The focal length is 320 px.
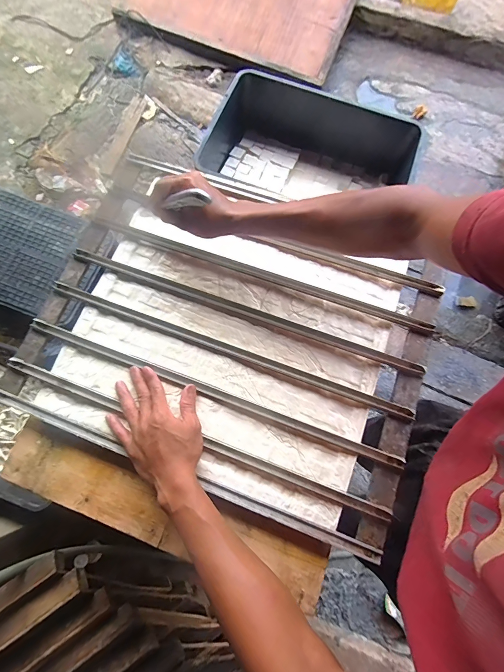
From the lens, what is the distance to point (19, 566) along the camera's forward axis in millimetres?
682

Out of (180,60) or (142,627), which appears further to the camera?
(180,60)

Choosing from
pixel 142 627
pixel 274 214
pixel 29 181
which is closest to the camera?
pixel 274 214

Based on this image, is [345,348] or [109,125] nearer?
[345,348]

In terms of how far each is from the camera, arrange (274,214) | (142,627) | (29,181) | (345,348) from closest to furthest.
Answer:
1. (274,214)
2. (345,348)
3. (142,627)
4. (29,181)

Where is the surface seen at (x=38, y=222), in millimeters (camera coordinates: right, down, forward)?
(-803, -425, 1209)

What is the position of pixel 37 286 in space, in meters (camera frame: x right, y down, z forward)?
(-0.763, -0.175, 1.137)

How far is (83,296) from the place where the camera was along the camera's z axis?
0.520 meters

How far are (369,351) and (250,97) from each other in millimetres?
1093

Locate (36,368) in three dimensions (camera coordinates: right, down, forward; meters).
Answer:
(-0.333, 0.051, 0.491)

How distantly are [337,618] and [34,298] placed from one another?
5.230ft

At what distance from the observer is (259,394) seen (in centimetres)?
48.2

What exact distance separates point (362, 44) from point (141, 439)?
8.074 ft

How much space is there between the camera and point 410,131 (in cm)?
111.8

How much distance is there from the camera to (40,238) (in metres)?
1.189

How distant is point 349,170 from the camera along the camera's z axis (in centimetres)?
122.0

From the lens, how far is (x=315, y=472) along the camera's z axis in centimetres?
45.2

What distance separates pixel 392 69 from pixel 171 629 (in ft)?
8.861

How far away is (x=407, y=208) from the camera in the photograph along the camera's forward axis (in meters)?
0.343

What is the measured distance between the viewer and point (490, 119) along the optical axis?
185.8 cm

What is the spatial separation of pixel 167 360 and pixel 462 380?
144.9cm

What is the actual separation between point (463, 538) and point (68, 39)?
291.3 cm

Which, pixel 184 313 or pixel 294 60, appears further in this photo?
pixel 294 60
